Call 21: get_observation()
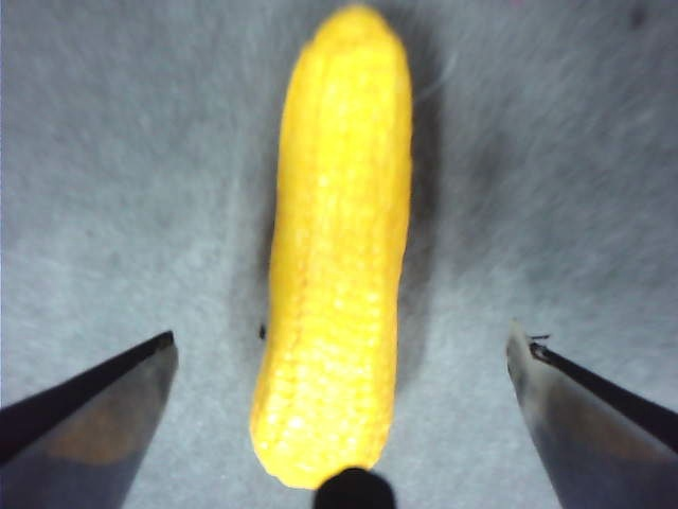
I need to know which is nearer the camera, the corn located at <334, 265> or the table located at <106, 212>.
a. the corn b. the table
a
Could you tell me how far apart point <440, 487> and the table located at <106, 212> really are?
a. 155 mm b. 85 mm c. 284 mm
a
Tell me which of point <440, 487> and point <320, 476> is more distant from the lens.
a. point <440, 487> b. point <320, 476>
a
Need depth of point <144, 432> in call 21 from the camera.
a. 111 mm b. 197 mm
a
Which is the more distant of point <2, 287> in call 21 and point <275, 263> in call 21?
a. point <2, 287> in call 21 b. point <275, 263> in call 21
a
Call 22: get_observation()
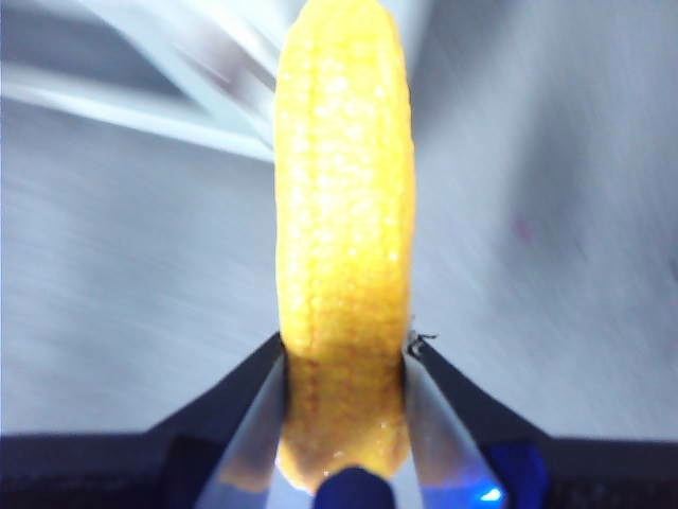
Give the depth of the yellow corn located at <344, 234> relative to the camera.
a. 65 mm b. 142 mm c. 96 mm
b
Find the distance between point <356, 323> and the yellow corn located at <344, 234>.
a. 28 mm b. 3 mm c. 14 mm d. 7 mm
a
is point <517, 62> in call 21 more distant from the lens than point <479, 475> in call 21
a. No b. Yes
a
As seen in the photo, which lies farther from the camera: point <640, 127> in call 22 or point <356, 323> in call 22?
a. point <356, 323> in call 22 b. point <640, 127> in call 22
b
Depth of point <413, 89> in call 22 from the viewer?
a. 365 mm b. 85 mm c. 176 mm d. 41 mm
a
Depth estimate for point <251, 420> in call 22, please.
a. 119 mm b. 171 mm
a
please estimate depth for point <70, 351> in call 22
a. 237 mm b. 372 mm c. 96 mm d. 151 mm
b
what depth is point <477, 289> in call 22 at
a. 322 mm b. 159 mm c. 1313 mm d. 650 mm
a
